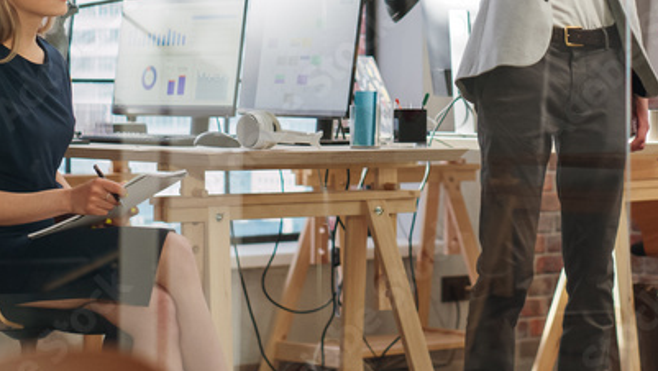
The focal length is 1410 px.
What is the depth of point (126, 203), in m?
3.230
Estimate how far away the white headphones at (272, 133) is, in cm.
346.7
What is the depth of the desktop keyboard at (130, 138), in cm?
326.2
